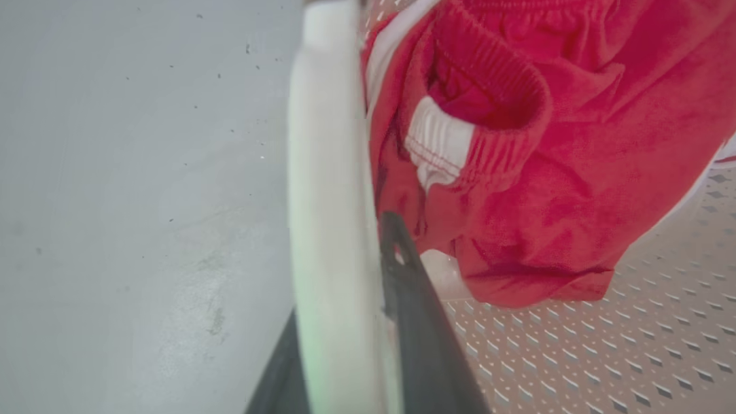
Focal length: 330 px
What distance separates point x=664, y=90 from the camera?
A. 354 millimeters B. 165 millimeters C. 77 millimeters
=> B
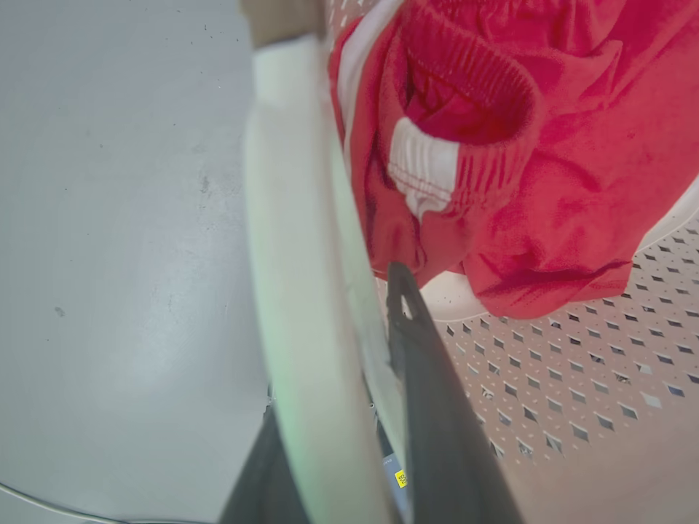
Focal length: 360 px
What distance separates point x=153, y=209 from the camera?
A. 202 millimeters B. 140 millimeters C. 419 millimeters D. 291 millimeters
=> C
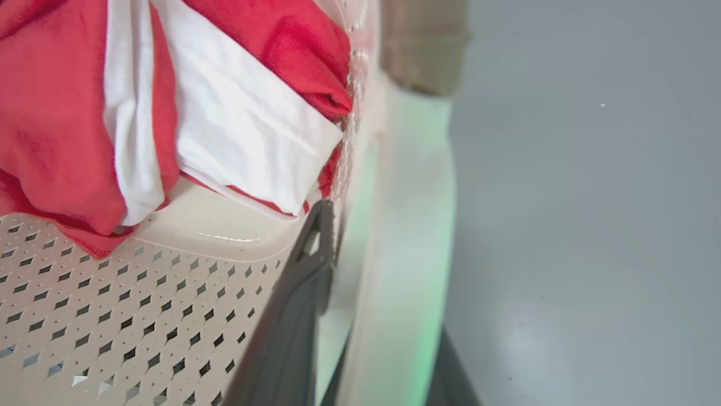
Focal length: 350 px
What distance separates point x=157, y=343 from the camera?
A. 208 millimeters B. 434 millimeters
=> A
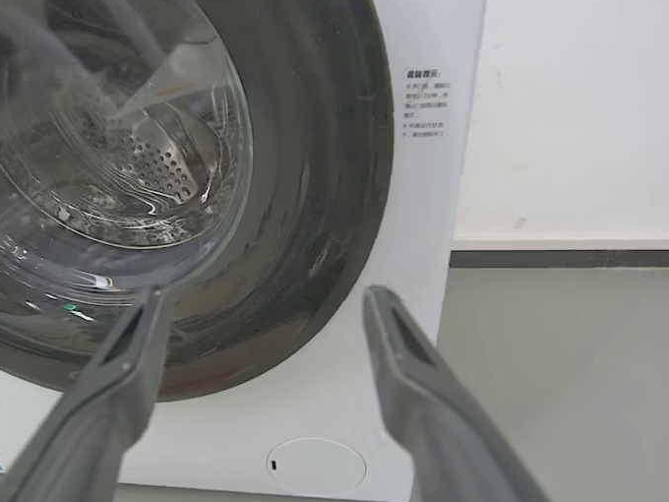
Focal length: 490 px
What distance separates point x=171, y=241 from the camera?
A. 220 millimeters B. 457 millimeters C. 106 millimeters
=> B
